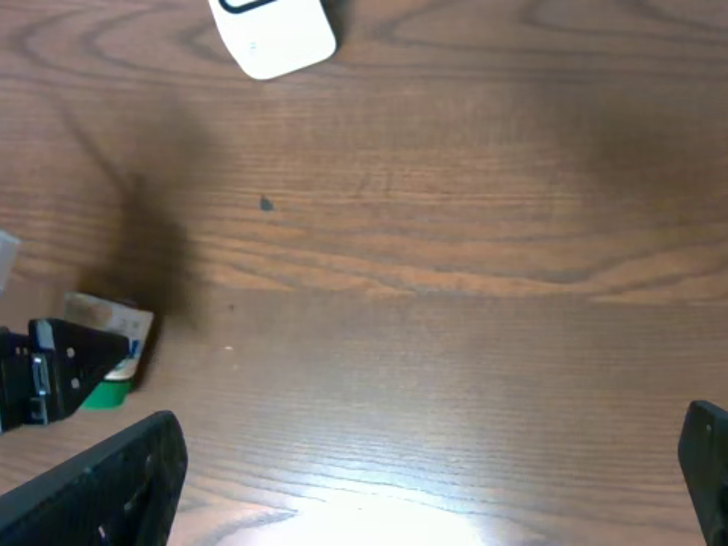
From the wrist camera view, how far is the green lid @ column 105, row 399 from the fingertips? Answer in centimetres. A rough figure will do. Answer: 40 cm.
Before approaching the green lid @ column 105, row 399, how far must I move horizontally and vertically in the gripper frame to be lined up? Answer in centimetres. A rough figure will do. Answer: Left 26 cm, then down 19 cm.
